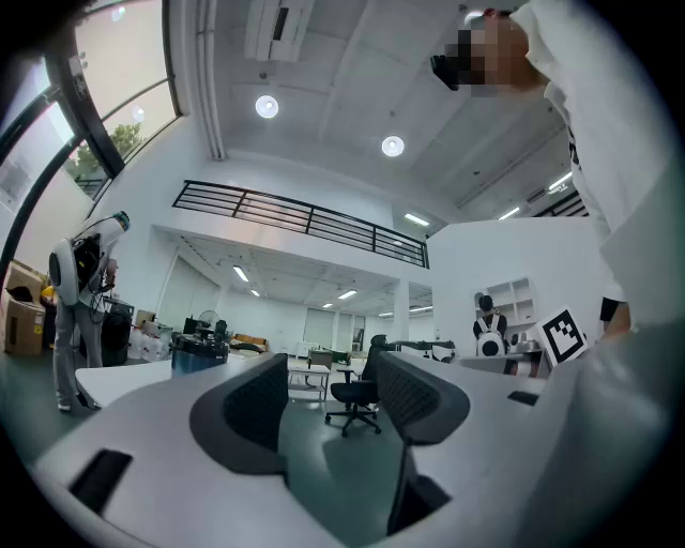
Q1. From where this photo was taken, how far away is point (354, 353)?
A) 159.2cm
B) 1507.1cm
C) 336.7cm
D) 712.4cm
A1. D

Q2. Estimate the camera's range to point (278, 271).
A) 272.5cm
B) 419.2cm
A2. B

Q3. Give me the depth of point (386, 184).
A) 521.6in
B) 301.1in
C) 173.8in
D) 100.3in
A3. C

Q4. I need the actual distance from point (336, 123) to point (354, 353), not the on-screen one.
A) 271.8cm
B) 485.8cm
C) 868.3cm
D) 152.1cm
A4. C

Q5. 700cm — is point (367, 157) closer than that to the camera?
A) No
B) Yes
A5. B

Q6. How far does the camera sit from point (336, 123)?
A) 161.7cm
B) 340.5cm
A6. B

